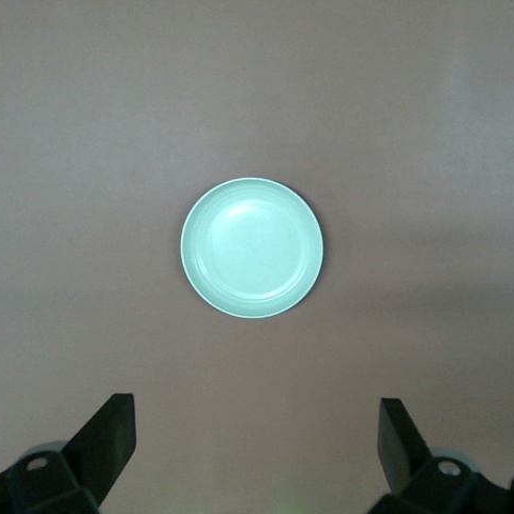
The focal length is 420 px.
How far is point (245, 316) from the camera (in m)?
0.598
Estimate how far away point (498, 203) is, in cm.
59.0
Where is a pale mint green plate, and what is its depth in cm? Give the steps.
Position in the image: (251, 238)
Opposite edges: (181, 247), (322, 247)
Size in the image = 322 - 181 = 141 px
Actual size ≈ 19.9 cm
Depth = focal length * actual size / size in the image = 420 * 19.9 / 141 = 59.3 cm
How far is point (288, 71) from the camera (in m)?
0.564
